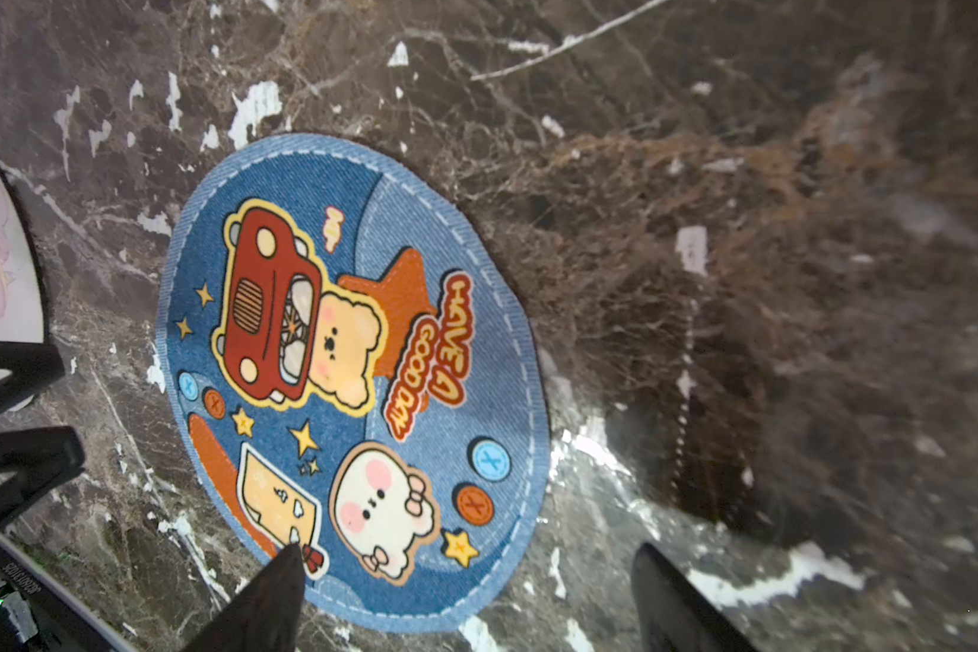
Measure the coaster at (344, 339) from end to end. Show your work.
Real size ≈ 18.1 cm
Endpoints: (218, 165), (489, 600)
Size in the image = sqrt((489 - 218)^2 + (600 - 165)^2) = 513 px
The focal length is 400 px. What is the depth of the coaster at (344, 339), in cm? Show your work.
Depth = focal length * real size / size in the image = 400 * 18.1 / 513 = 14.1 cm
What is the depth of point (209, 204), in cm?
16.0
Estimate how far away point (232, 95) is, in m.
0.15
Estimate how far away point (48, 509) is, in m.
0.28
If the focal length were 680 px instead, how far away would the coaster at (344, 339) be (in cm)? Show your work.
Depth = focal length * real size / size in the image = 680 * 18.1 / 513 = 24.0 cm
